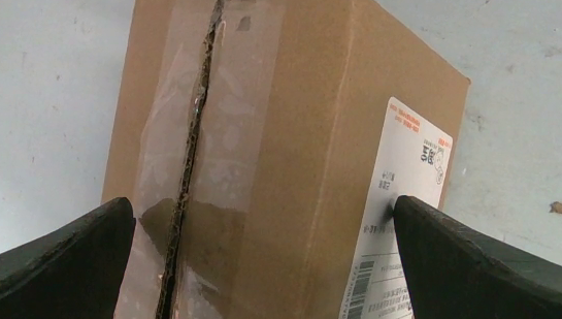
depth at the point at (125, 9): 356 mm
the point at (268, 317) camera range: 124 mm
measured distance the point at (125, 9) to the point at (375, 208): 300 mm
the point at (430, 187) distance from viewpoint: 180 mm
